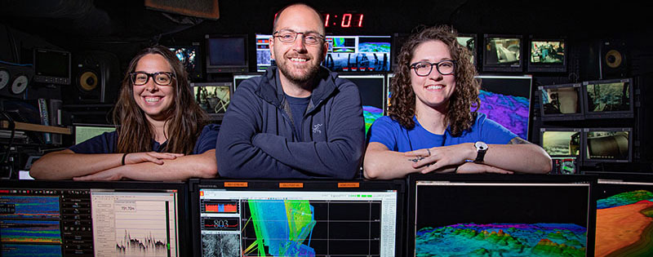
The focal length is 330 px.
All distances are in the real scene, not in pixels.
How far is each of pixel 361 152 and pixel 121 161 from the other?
34.3 inches

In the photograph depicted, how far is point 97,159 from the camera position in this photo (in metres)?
1.19

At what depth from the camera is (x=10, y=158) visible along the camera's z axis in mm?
2496

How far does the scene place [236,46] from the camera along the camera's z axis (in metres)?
3.42

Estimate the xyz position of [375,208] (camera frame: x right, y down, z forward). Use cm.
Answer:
(13, 21, 86)

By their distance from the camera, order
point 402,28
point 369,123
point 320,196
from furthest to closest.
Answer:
point 402,28 → point 369,123 → point 320,196

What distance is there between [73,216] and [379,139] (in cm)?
107

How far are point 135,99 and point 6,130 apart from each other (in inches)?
69.9

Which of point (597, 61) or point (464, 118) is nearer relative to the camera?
point (464, 118)

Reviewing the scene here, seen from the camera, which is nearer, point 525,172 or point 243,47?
point 525,172

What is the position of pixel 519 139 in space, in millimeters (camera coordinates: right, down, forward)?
(858, 47, 1445)

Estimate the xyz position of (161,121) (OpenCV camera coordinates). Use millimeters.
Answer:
(-770, -30, 1515)

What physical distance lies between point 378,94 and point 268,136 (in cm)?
216

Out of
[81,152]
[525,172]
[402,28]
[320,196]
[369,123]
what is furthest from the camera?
[402,28]

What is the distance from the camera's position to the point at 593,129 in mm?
3133

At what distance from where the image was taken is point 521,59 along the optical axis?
11.1 feet

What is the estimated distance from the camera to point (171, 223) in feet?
2.87

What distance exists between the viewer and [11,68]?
9.25 ft

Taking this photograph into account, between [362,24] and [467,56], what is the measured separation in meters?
2.15

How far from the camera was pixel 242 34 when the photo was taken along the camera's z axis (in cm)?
342

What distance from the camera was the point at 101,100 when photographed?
11.3 feet

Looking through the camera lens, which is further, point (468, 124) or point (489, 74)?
point (489, 74)

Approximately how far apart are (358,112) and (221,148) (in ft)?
1.77
